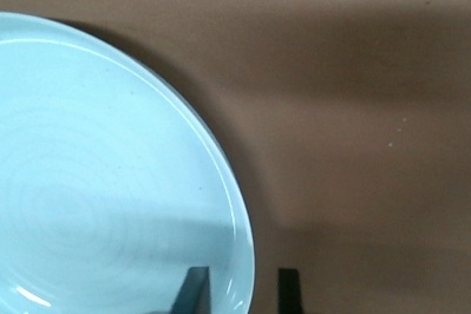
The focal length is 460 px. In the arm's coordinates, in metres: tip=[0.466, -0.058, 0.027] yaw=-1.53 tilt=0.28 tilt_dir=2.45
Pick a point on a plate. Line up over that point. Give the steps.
Plate: at (64, 188)
Going straight down, the gripper lands at: (255, 269)
Error right in the image ≈ -0.088 m
Error up in the image ≈ 0.023 m
Image right, in the arm's axes = (cos(yaw), sin(yaw)) = (cos(-1.53), sin(-1.53)) = (0.041, -0.999)
Image up, in the arm's axes = (-sin(yaw), cos(yaw)) = (0.999, 0.041)
Move = error right · image right + error up · image up = -0.088 · (0.041, -0.999) + 0.023 · (0.999, 0.041) = (0.019, 0.089) m
Target = tip + move = (0.466, -0.058) + (0.019, 0.089) = (0.485, 0.031) m
Distance to move = √(0.019² + 0.089²) = 0.091 m
Lined up already (within 0.02 m)? 0.091 ≥ 0.02, so no
